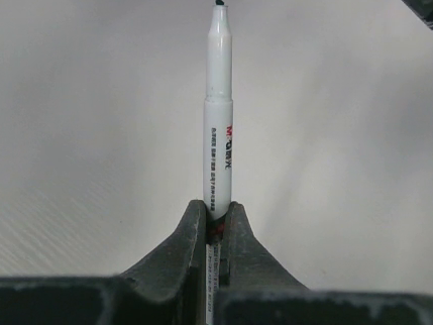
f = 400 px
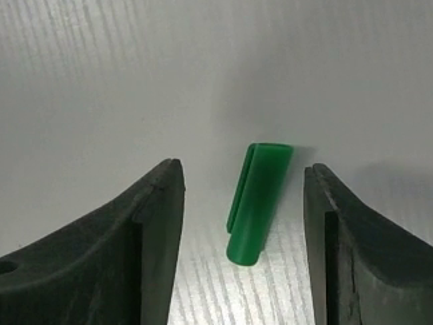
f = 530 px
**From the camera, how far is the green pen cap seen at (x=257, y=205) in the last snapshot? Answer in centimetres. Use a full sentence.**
The green pen cap seen at (x=257, y=205) in the last snapshot appears at a camera distance of 16.8cm.

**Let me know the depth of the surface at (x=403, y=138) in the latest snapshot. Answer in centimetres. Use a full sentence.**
The surface at (x=403, y=138) in the latest snapshot sits 15.5cm from the camera.

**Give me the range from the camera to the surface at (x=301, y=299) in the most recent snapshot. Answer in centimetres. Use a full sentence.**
Judging by eye, the surface at (x=301, y=299) in the most recent snapshot is 17.7cm from the camera.

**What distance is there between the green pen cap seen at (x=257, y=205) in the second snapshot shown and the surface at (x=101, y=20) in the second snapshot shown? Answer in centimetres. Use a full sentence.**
The green pen cap seen at (x=257, y=205) in the second snapshot shown and the surface at (x=101, y=20) in the second snapshot shown are 8.2cm apart.

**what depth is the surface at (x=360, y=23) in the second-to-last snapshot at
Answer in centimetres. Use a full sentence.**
The camera sees the surface at (x=360, y=23) in the second-to-last snapshot at a depth of 39.3cm.

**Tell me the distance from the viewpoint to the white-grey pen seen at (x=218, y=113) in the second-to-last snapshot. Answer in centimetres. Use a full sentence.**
Measured from the camera, the white-grey pen seen at (x=218, y=113) in the second-to-last snapshot is 12.3cm away.

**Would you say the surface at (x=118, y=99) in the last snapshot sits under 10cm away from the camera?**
No

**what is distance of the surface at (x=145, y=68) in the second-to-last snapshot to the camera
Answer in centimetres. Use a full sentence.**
The range from the camera to the surface at (x=145, y=68) in the second-to-last snapshot is 31.8cm.

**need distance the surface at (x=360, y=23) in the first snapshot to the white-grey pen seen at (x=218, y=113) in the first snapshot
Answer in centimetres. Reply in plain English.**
Straight-line distance, the surface at (x=360, y=23) in the first snapshot to the white-grey pen seen at (x=218, y=113) in the first snapshot: 33.2cm.

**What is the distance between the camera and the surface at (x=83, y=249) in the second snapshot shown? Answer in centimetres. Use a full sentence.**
The camera is separated from the surface at (x=83, y=249) in the second snapshot shown by 8.8cm.

